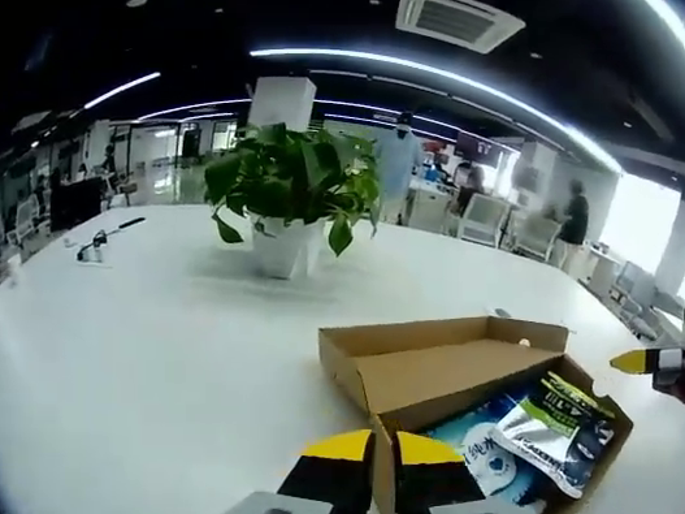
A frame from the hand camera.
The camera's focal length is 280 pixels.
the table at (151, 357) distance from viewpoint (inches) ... 11.6
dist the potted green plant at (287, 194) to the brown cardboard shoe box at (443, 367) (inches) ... 13.0
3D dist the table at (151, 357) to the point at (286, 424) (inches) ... 8.6
